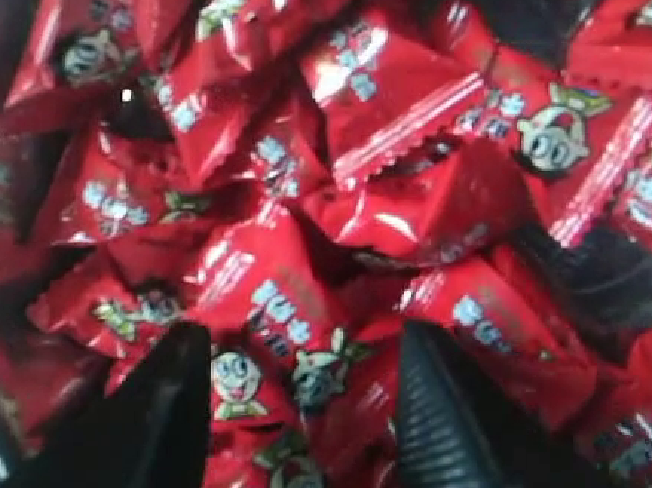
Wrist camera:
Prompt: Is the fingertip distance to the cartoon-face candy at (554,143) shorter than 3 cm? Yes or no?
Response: No.

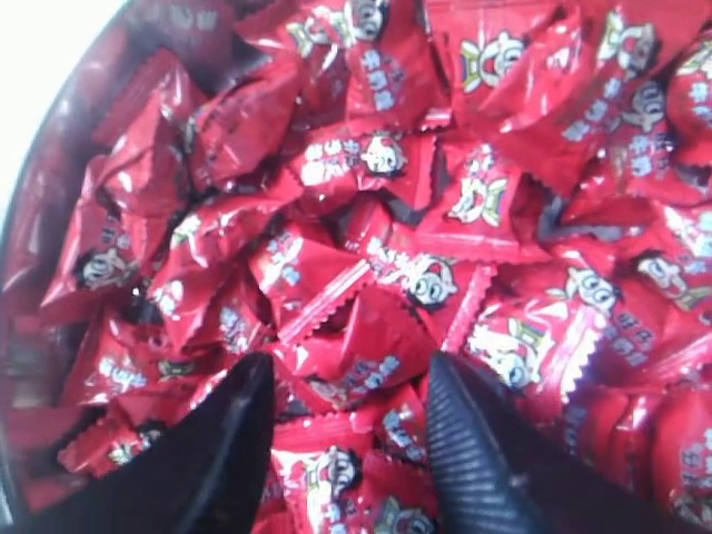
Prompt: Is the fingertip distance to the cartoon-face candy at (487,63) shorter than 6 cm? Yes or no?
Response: No.

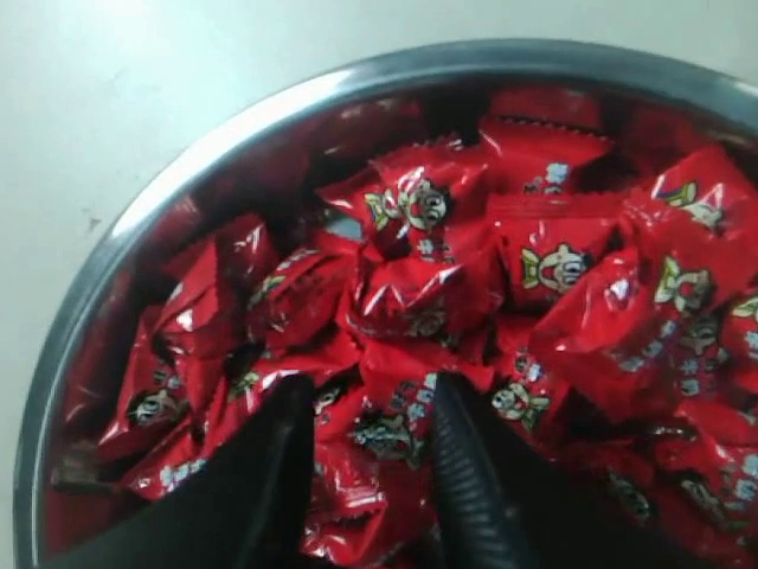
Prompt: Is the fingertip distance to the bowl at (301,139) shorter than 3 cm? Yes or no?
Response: No.

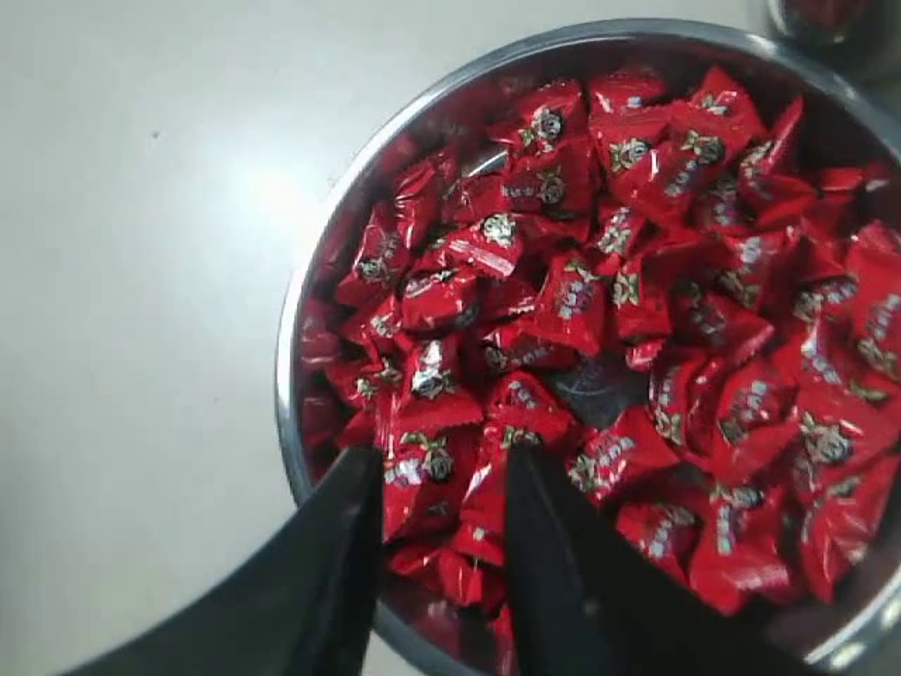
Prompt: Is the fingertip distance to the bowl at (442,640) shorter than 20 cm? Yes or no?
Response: Yes.

